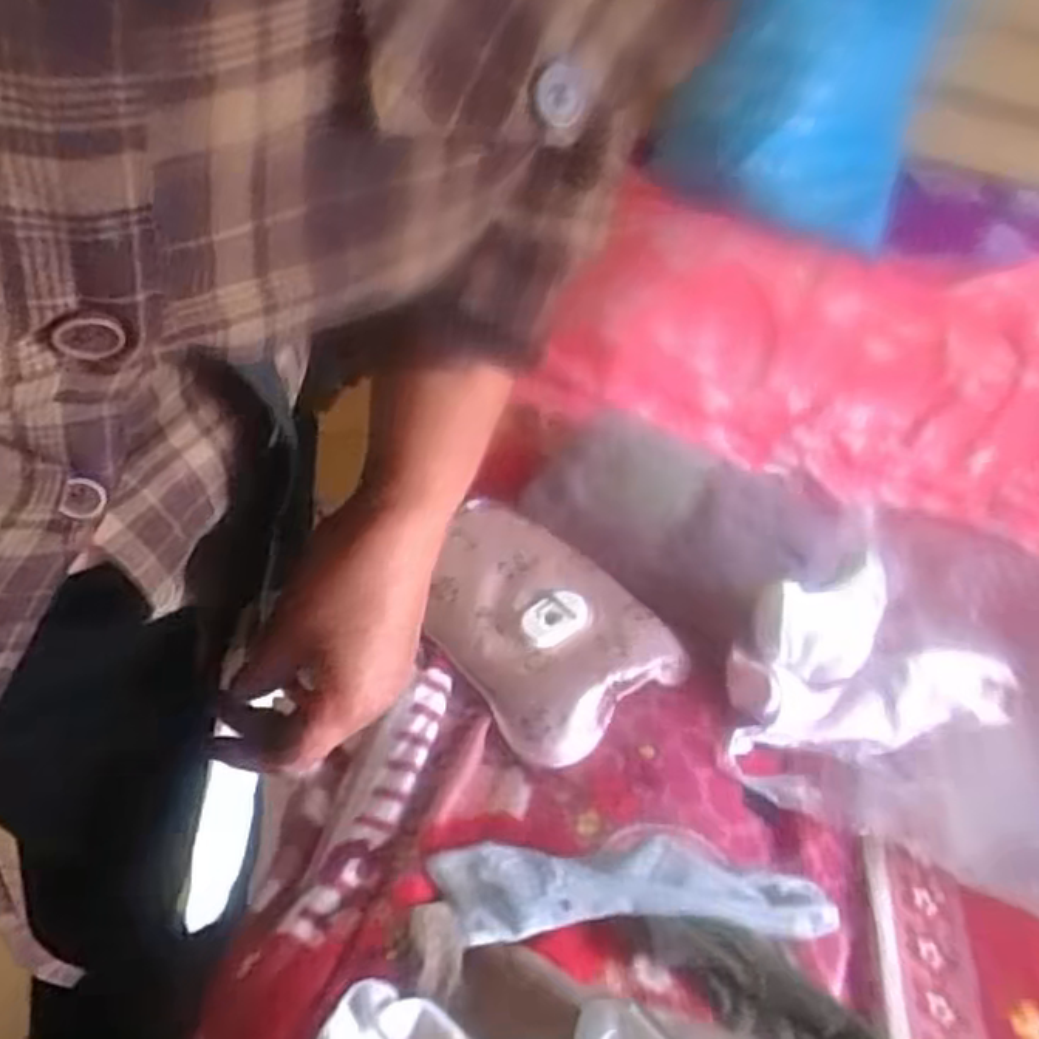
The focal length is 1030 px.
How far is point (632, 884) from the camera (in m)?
0.59
